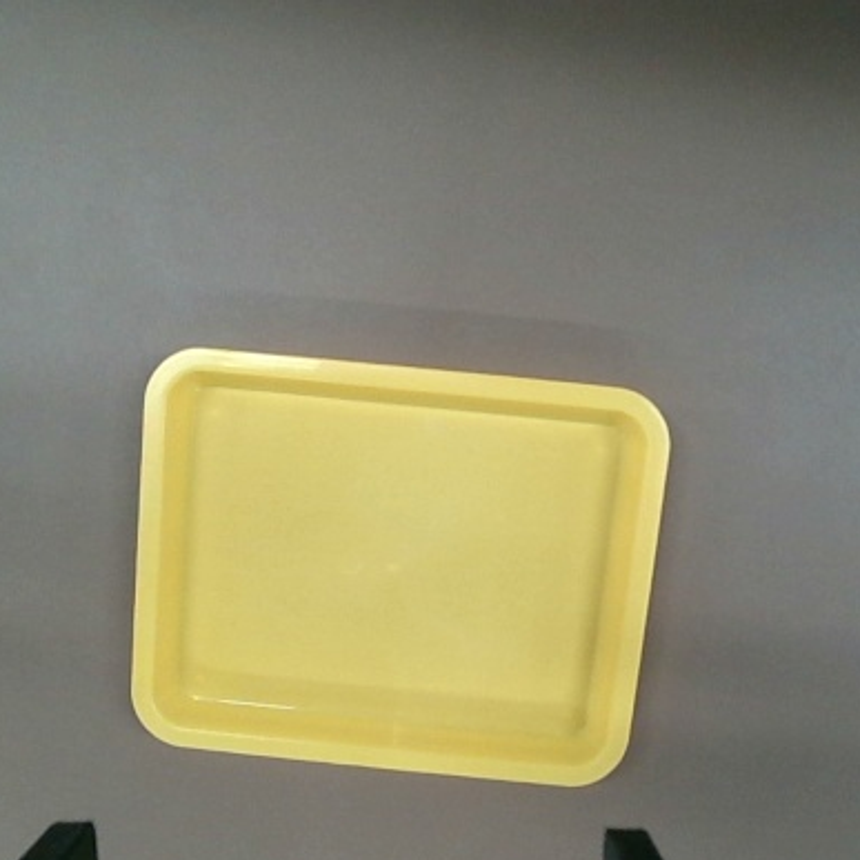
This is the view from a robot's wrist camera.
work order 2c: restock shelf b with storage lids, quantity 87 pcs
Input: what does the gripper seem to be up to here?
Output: it's hard to say for sure, but it may be getting ready to pick something up or place something, with its jaws open and nothing held.
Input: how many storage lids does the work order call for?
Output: it calls for 87 pcs.
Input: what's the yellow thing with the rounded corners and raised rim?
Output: a shallow tray
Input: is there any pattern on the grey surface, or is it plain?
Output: it's plain grey with no printed pattern, just some soft shading.
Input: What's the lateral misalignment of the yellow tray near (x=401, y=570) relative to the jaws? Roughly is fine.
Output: Right: 4 mm
